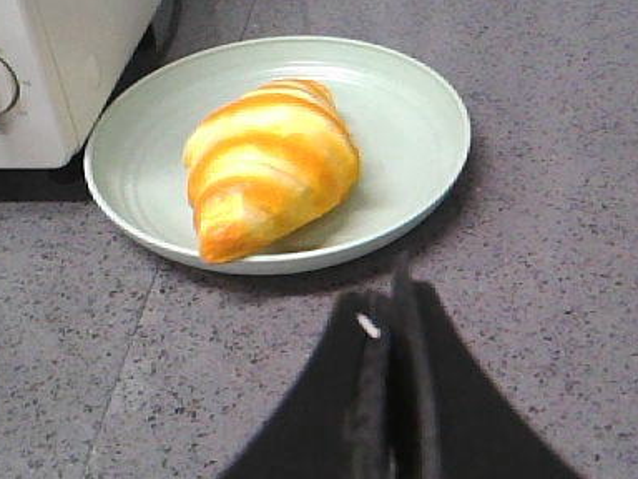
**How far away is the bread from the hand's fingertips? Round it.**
24 centimeters

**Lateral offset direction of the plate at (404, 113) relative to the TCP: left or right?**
right

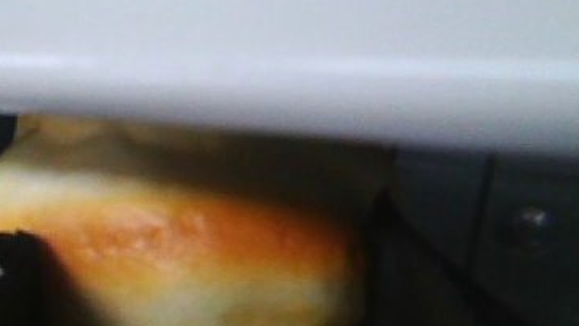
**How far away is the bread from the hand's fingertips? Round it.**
3 centimeters

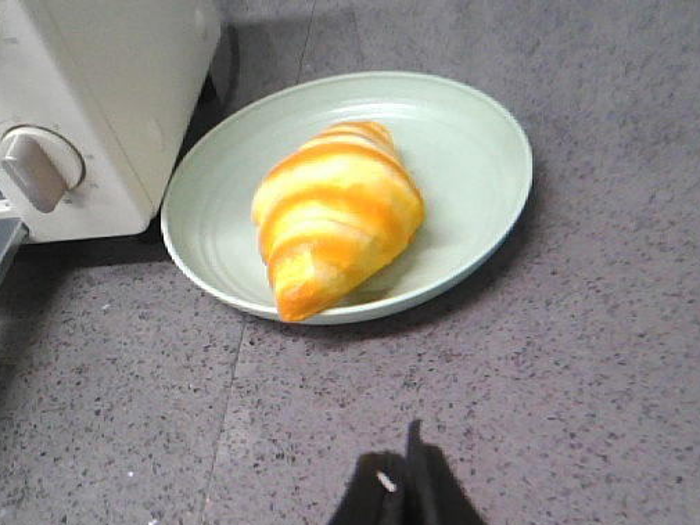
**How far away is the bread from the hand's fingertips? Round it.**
20 centimeters

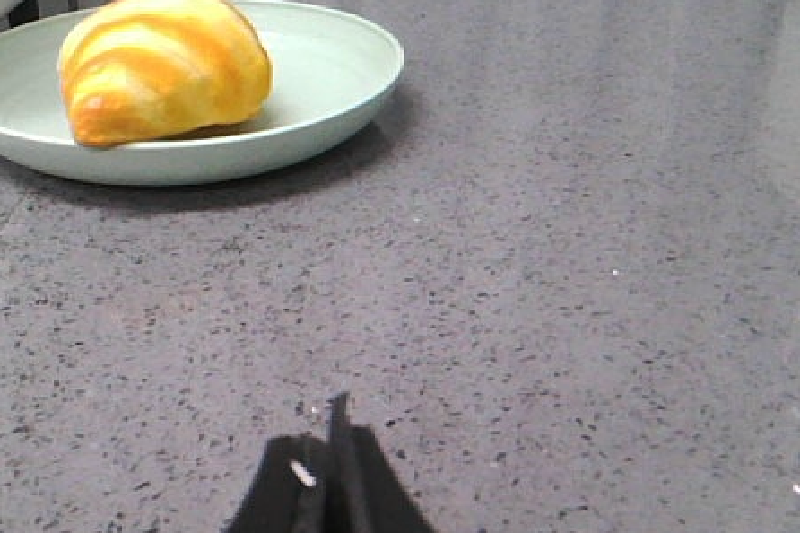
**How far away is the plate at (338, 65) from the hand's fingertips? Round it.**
33 centimeters

